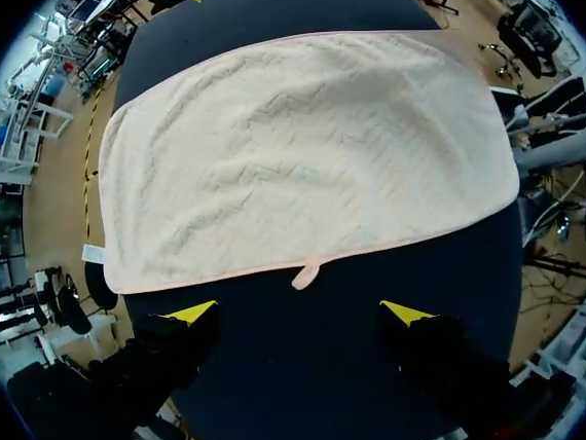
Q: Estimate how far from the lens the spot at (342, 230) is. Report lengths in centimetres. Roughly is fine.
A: 23
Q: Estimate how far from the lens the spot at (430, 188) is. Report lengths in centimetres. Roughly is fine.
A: 22
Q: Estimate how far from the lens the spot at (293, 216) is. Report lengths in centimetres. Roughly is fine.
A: 24
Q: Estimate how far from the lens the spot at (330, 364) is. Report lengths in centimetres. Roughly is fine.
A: 23
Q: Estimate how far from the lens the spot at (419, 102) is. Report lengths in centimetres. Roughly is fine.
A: 22
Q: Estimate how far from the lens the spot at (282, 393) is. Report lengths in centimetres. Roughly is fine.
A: 24
